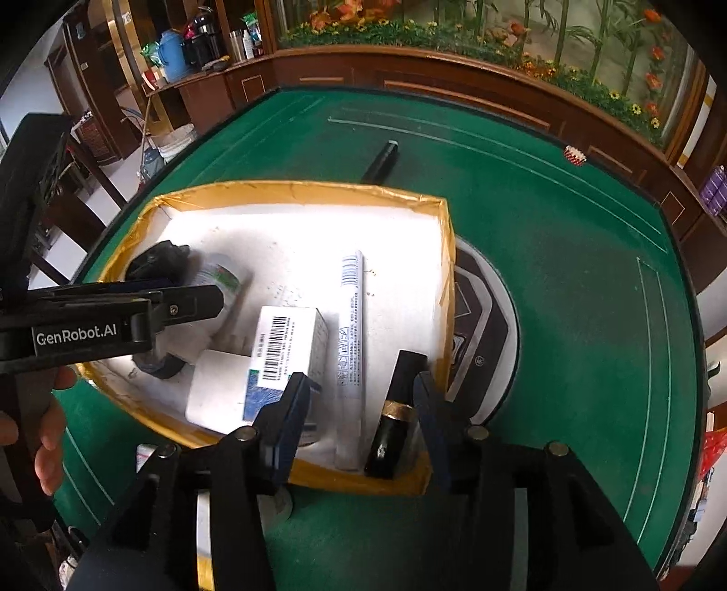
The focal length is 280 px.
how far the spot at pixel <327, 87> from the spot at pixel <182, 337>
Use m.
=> 0.518 m
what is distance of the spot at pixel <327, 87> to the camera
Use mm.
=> 417 mm
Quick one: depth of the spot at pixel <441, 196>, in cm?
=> 25.4 cm
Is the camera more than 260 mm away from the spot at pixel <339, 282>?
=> no
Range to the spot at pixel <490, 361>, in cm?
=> 17.5 cm
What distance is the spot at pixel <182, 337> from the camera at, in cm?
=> 15.3 cm
